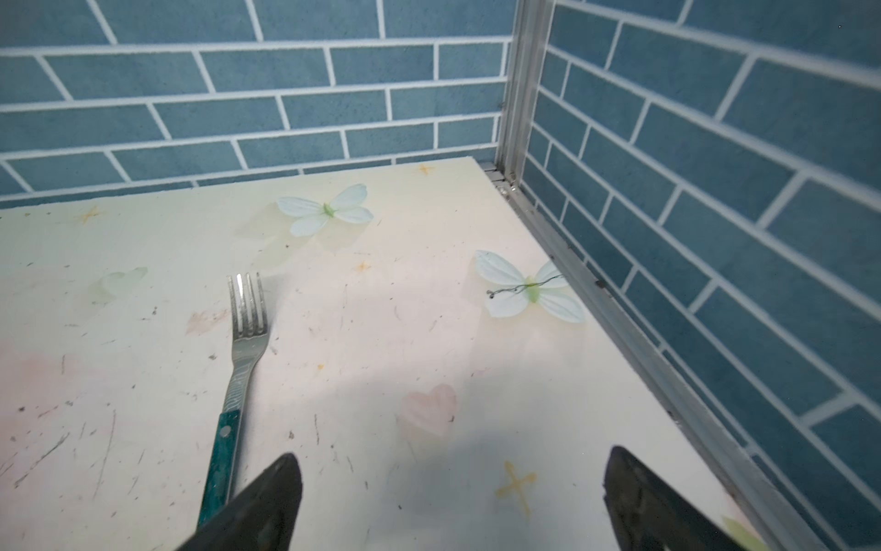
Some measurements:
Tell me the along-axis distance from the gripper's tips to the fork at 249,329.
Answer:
144 millimetres more.
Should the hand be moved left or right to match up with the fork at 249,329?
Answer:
I'm going with left.
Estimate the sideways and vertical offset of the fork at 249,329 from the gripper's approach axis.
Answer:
Go 154 millimetres to the left and 49 millimetres down.
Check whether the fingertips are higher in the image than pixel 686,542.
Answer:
Yes.
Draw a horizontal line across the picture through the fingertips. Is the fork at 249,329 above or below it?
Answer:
The fork at 249,329 appears above the fingertips in the picture.
